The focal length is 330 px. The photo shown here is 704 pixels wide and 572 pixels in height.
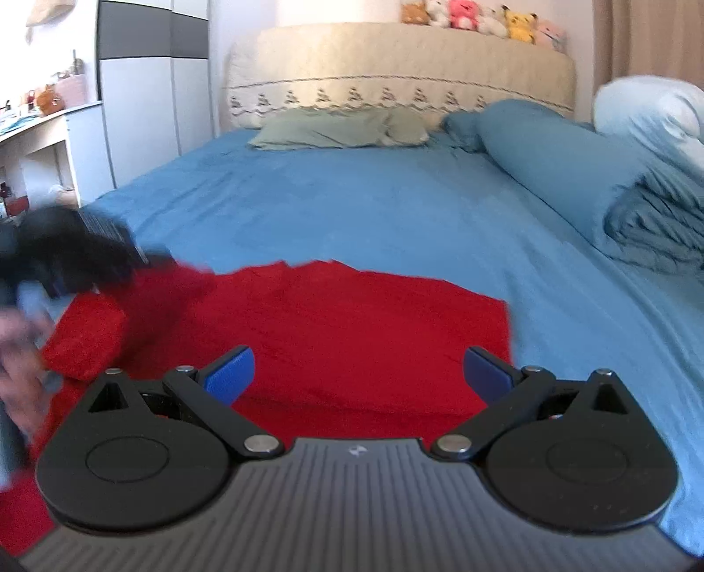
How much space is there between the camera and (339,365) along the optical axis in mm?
269

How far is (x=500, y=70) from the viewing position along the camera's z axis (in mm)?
1267

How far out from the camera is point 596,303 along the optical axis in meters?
0.339

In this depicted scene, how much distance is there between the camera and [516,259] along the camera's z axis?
41.7 cm

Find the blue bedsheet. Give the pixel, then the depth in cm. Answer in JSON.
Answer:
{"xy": [352, 198], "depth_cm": 62.5}

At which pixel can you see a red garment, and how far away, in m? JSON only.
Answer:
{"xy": [334, 334], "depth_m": 0.302}

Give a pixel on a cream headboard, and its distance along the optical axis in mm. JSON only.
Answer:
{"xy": [396, 71], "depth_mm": 1267}

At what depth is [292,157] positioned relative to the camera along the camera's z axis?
3.131ft

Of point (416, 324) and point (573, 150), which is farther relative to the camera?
point (573, 150)

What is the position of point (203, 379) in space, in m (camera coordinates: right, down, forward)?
(-0.047, 0.029, 0.090)

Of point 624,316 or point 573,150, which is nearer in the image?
point 624,316

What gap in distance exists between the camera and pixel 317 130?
1061 millimetres

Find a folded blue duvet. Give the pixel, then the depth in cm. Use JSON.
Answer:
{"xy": [606, 193], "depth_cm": 42.0}

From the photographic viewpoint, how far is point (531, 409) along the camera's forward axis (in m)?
0.070

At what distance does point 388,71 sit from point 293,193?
1036 millimetres

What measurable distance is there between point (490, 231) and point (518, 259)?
3.49 inches

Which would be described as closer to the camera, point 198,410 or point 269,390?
point 198,410

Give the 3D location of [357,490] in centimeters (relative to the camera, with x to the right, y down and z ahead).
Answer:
(0.0, 3.4, 4.7)

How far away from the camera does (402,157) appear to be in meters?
0.948

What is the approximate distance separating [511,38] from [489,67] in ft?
1.014

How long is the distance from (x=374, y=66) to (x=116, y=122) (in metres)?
1.183
